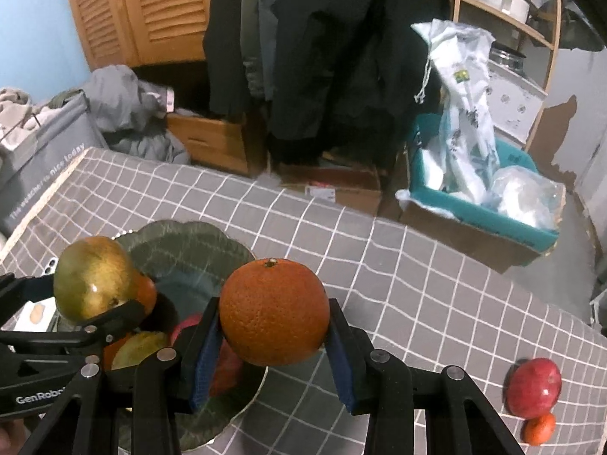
- Would the small orange fruit at (273, 301) lead if the small orange fruit at (273, 301) and the red apple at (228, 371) got reeled in toward the camera together?
1) yes
2) no
- 1
- Sorting by position in the frame with the lowest in the image listed first, which of the small orange fruit at (273, 301) or the red apple comes first?
1) the small orange fruit
2) the red apple
- 2
- Does reaching the red apple with the camera take a longer move than reaching the small orange fruit at (273, 301)?
1) yes
2) no
- 1
- Rotate this image 180 degrees: would the red apple then appear lower than the small orange fruit at (273, 301)?
1) no
2) yes
- 1
